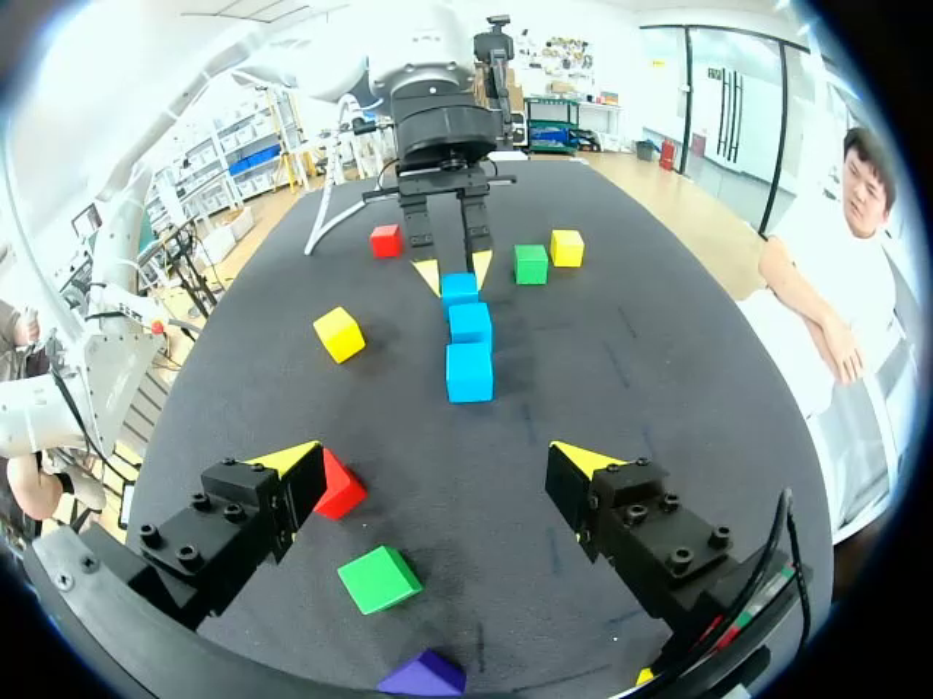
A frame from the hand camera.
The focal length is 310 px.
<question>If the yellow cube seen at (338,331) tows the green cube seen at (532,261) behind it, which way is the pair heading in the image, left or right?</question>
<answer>left</answer>
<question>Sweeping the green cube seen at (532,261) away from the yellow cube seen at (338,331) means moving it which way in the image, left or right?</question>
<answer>right</answer>
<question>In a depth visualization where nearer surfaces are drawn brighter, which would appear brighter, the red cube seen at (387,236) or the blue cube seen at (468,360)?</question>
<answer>the blue cube</answer>
